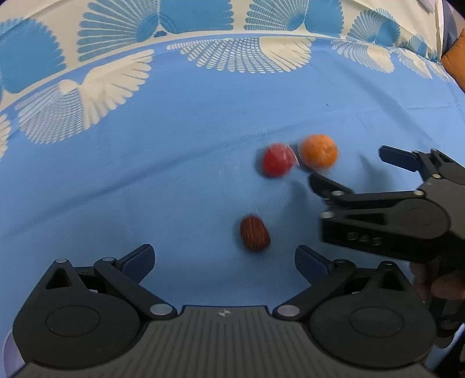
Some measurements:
Prompt: Report x, y, z in cm for the dark red date, relative to the camera, with axes x right, y up, z forward.
Response: (2.2, -3.4, 16.8)

